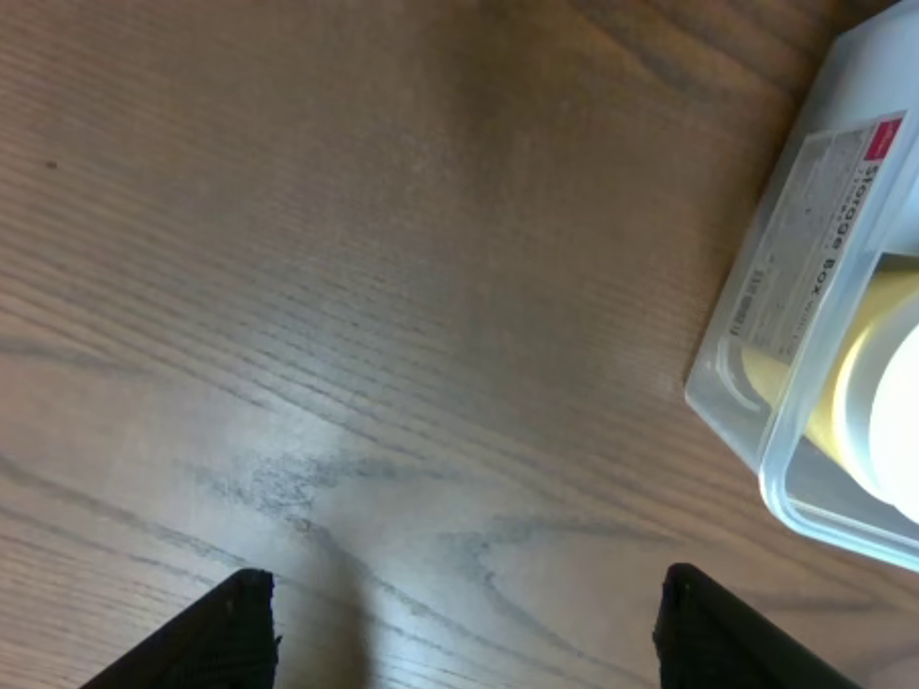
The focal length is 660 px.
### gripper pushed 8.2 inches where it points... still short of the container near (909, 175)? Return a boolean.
false

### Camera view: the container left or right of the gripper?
right

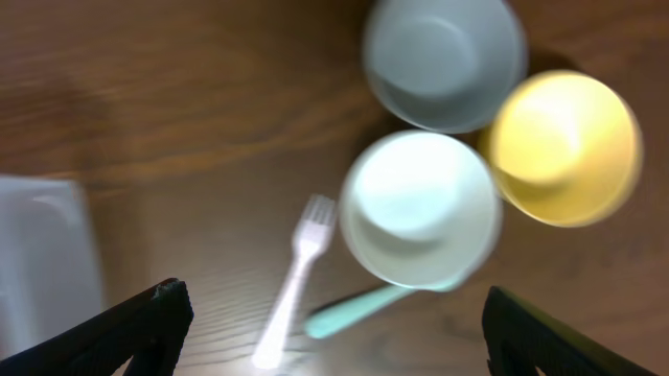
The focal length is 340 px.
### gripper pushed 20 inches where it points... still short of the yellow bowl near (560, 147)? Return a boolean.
false

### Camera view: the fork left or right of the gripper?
left

